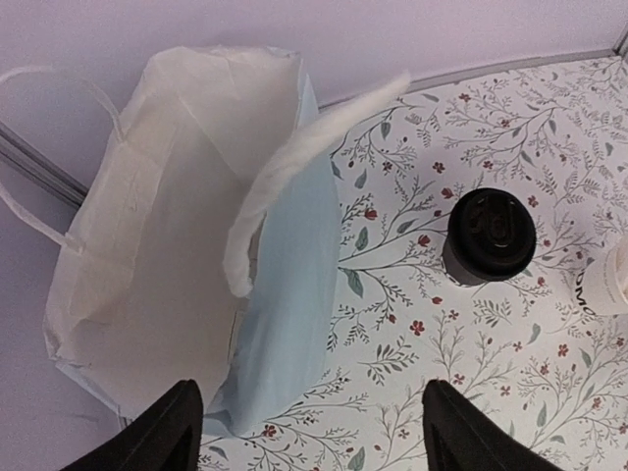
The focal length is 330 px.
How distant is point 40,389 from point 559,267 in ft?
2.22

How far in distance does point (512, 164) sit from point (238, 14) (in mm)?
408

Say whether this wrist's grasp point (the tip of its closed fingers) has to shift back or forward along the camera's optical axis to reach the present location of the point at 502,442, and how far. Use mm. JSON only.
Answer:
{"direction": "back", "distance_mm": 38}

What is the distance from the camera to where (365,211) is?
0.42m

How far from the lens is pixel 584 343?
30.9cm

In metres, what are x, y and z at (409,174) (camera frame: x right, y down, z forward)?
(0.131, -0.075, 0.427)

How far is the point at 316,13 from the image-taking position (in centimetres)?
34.6

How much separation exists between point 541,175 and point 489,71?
0.21m

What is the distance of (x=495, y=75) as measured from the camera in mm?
469

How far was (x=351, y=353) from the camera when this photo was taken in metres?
0.36

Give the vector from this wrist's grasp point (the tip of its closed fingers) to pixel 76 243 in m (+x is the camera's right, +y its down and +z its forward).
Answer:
(-0.132, -0.045, 0.062)

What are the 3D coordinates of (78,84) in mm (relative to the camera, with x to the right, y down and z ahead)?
(-290, -181, 319)

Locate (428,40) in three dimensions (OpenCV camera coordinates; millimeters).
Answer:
(173, -281, 420)

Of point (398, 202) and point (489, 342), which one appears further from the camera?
point (398, 202)

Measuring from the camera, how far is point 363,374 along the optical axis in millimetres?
348

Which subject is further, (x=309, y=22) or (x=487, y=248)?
(x=309, y=22)

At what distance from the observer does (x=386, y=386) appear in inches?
13.38

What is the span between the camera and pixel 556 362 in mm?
310

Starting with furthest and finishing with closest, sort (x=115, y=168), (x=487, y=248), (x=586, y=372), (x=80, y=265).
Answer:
(x=586, y=372) → (x=487, y=248) → (x=115, y=168) → (x=80, y=265)

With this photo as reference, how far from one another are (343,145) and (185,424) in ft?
1.38

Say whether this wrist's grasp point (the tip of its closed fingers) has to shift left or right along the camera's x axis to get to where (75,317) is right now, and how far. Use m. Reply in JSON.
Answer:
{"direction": "left", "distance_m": 0.127}

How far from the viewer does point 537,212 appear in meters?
0.38

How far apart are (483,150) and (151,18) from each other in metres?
0.46

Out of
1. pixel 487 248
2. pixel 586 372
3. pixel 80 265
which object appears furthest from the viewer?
pixel 586 372

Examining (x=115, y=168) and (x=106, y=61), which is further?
(x=106, y=61)

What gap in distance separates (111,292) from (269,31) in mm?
339

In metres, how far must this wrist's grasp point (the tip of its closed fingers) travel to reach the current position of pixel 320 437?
0.30
